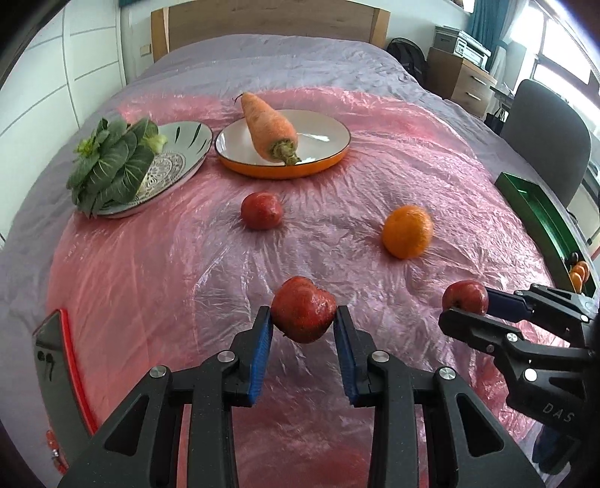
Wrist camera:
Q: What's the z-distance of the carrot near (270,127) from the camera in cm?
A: Roughly 21.3 cm
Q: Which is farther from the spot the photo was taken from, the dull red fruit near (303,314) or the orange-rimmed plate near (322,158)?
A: The orange-rimmed plate
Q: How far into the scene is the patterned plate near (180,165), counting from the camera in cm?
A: Roughly 25.1 cm
